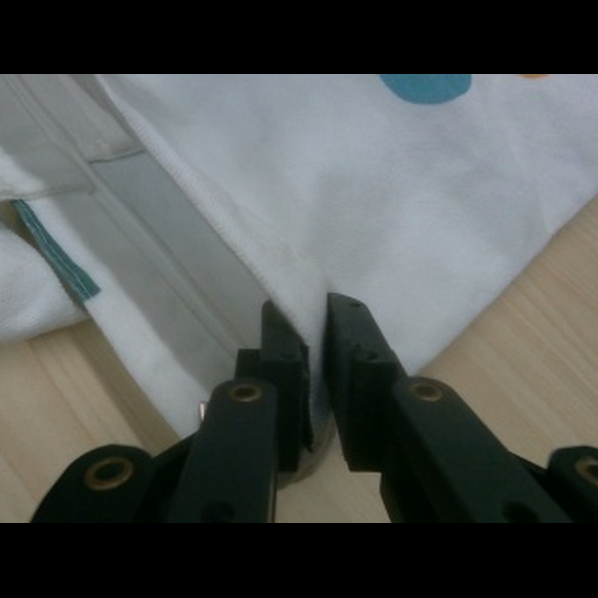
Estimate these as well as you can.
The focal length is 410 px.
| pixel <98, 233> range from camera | 12.7 cm |
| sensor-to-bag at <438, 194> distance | 17.9 cm |
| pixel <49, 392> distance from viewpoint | 11.9 cm |
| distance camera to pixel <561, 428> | 16.3 cm |
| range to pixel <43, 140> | 14.3 cm |
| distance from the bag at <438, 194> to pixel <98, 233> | 13.7 cm |
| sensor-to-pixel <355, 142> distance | 17.4 cm |
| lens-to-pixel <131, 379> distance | 11.0 cm |
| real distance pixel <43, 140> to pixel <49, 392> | 9.2 cm |
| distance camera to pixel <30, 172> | 12.9 cm |
